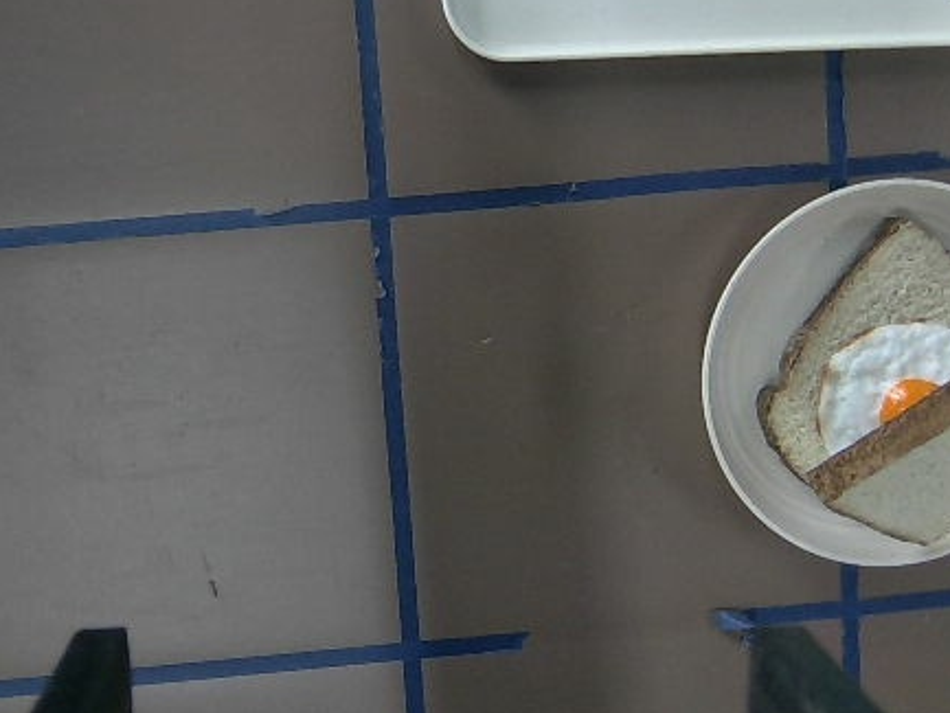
[request] Would the gripper have to move left or right to meet the plate at pixel (812,246)?
[reply] Right
[request] How far in front of the end effector tip, along its axis, is the plate at pixel (812,246)? A rough figure will do. Spell it out.
[reply] Thirty-seven centimetres
